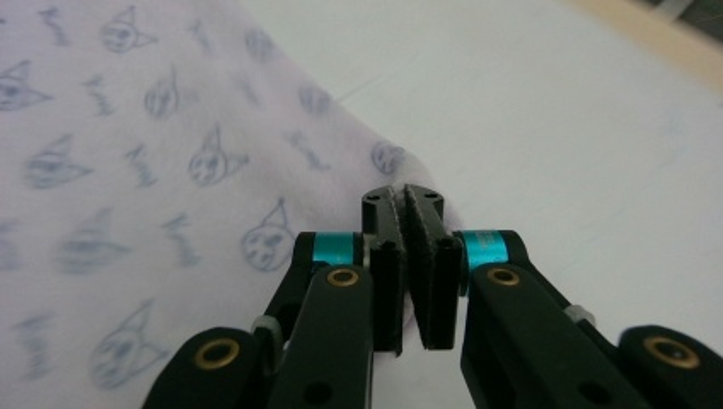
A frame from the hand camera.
Say which is more distant from the camera: pixel (546,333) or pixel (672,41). Format: JSON
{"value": "pixel (672,41)"}
Report the point-to-point distance between pixel (364,84) and pixel (384,225). [cm] Format: JSON
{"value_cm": 12.6}
I want to know how far pixel (340,341) is from pixel (672,41). [cm] Format: JSON
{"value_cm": 29.4}
What's the camera's distance to pixel (689,45)? [cm] Format: JSON
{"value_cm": 23.2}
